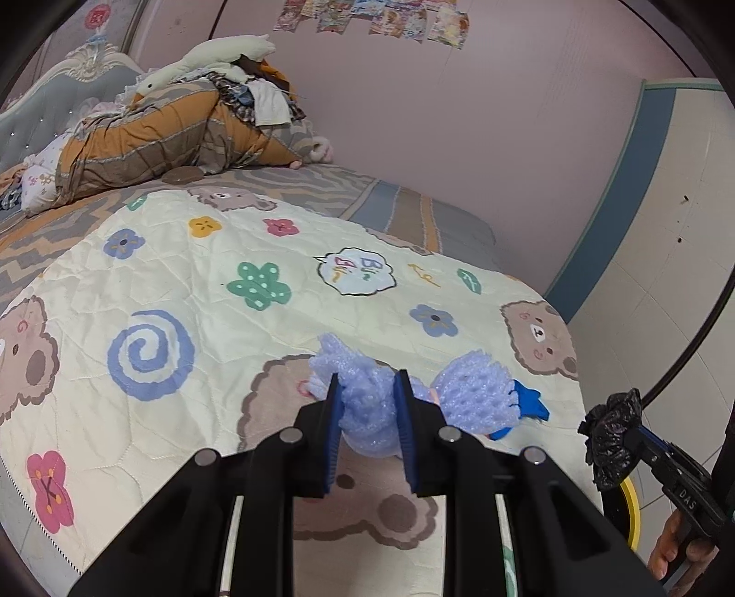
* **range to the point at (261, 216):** 57.0 cm
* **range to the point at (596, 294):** 114.5 cm
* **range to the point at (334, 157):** 154.9 cm
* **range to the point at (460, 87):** 114.6 cm
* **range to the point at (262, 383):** 27.9 cm
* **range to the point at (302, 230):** 58.1 cm
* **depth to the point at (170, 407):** 20.9 cm
